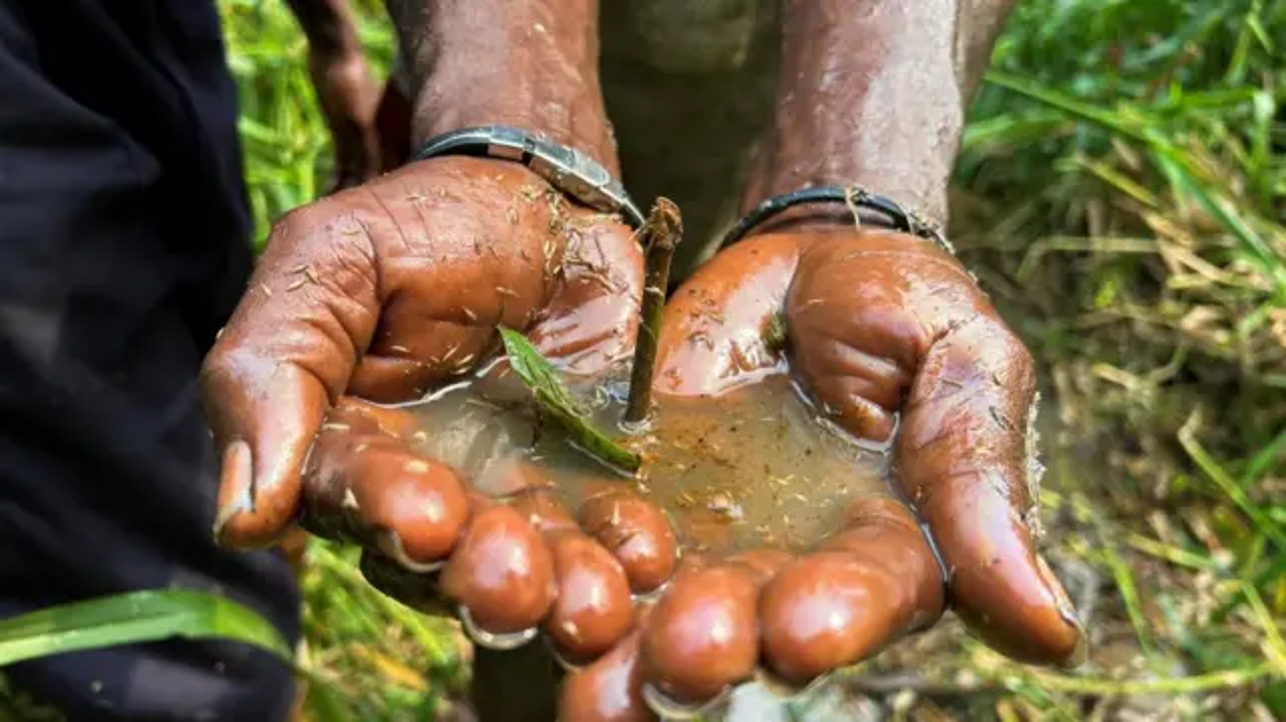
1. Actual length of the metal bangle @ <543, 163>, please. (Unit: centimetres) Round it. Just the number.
7
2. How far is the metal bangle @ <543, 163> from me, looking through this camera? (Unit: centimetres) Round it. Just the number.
63
